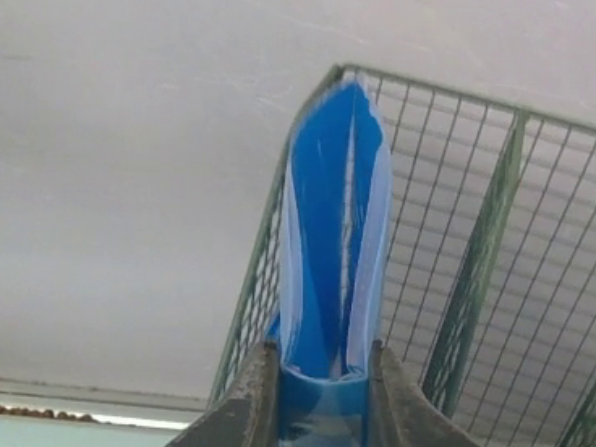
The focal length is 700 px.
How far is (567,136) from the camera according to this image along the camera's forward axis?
41.7 cm

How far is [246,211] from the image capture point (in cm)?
45.3

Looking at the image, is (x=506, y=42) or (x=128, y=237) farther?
(x=128, y=237)

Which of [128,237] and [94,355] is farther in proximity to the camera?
[94,355]

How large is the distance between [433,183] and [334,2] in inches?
5.04

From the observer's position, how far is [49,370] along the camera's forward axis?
20.47 inches

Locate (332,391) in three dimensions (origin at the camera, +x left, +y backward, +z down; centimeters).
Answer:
(-0.7, -13.2, 3.2)

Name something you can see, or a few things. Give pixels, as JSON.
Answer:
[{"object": "blue folder", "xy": [326, 200]}]

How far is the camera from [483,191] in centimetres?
44.3

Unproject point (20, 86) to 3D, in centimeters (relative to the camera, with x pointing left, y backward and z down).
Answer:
(15.8, -41.5, -7.7)

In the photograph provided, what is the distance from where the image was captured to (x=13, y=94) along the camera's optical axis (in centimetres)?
41.8

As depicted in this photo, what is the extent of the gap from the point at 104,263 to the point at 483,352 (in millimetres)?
272

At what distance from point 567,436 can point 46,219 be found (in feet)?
1.16

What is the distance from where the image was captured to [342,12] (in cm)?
39.1

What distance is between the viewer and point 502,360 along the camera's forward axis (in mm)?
491

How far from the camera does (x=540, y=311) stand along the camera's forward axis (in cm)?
47.2

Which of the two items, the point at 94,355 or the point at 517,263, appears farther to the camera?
the point at 94,355

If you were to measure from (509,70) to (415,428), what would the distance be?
348mm
